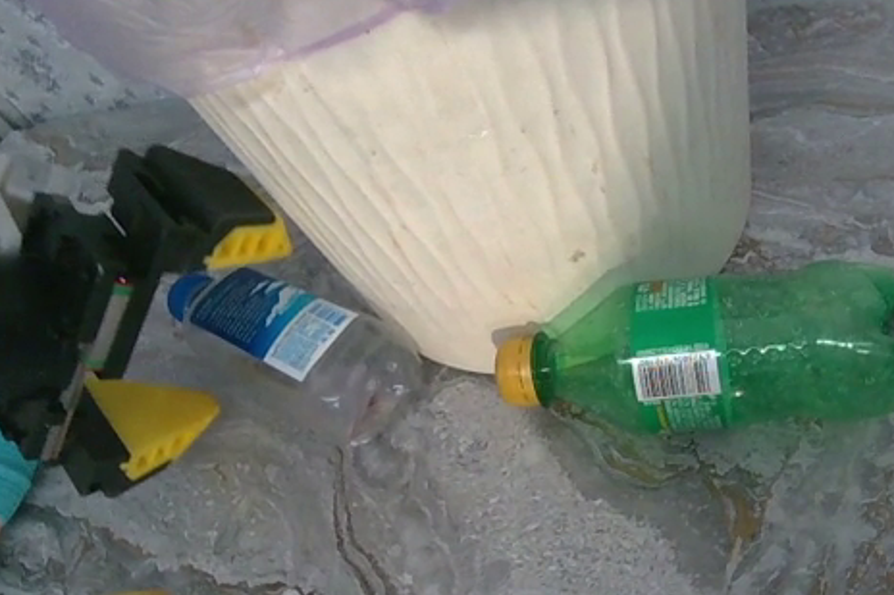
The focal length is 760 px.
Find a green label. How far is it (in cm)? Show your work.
Position in the image: (677, 347)
Opposite edges: (665, 282), (687, 430)
Size in the image = sqrt((687 - 665)^2 + (430 - 282)^2) = 150 px
True size ≈ 5.8 cm
Distance = focal length * true size / size in the image = 760 * 5.8 / 150 = 29.4 cm
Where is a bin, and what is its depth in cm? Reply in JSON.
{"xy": [505, 129], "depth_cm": 24.0}
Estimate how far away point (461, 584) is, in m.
0.308
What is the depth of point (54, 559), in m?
0.381
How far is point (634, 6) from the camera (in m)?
0.223
